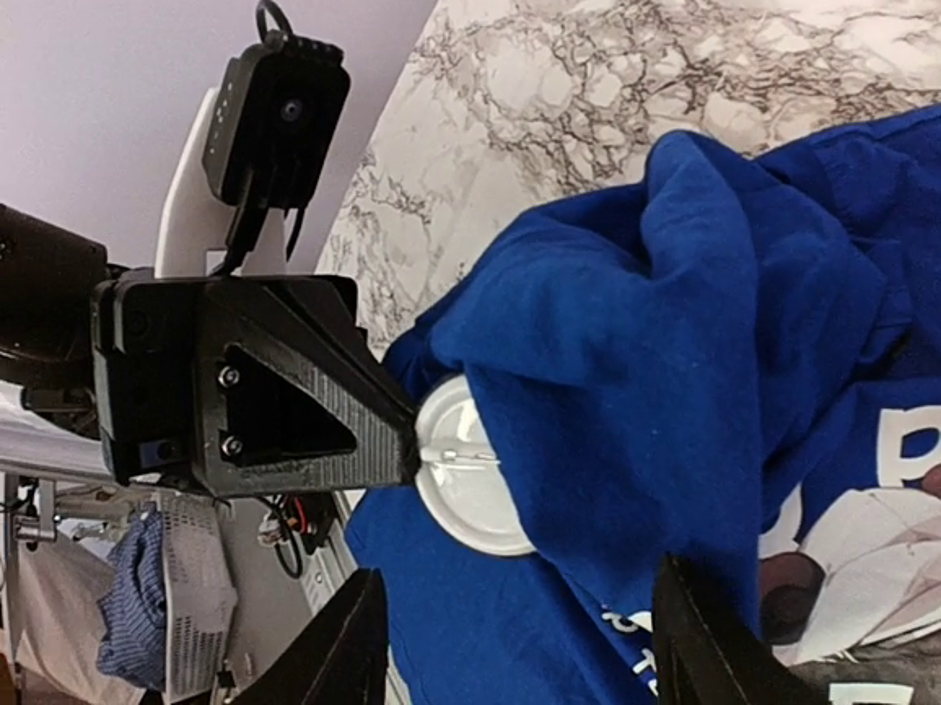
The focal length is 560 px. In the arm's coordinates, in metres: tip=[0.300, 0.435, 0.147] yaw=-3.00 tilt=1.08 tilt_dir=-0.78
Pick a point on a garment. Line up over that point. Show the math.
Garment: at (707, 347)
Spot straight below the gripper: (593, 580)
Error right in the image ≈ 0.032 m
Error up in the image ≈ 0.043 m
Image right, in the arm's axes = (cos(yaw), sin(yaw)) = (cos(-3.00), sin(-3.00)) = (-0.990, -0.141)
Image up, in the arm's axes = (-sin(yaw), cos(yaw)) = (0.141, -0.990)
Move = error right * image right + error up * image up = 0.032 * (-0.990, -0.141) + 0.043 * (0.141, -0.990) = (-0.026, -0.047) m
Target = tip + move = (0.300, 0.435) + (-0.026, -0.047) = (0.274, 0.388) m
Length of the move = sqrt((-0.026)^2 + (-0.047)^2) = 0.054 m
Lined up already (within 0.02 m)? 0.054 >= 0.02, so no
